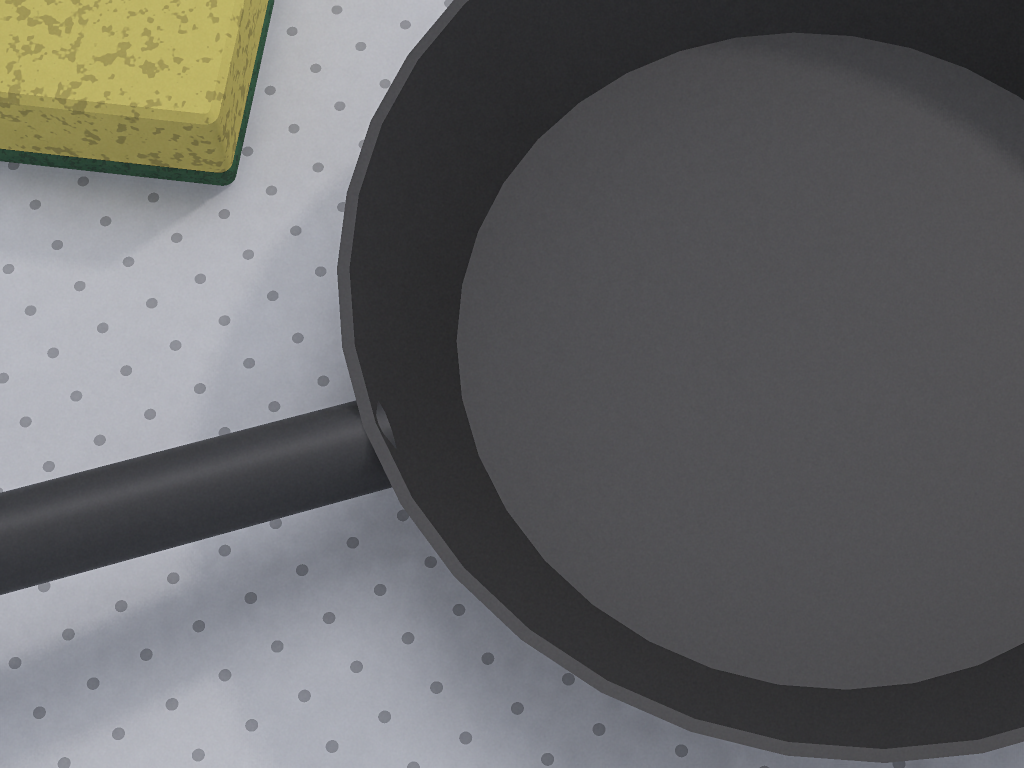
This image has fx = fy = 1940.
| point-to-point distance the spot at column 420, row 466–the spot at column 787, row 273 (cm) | 11.8 |
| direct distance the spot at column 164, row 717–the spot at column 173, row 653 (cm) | 1.6 |
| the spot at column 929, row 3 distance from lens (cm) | 52.5 |
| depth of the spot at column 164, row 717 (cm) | 46.3 |
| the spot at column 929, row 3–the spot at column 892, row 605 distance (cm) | 16.8 |
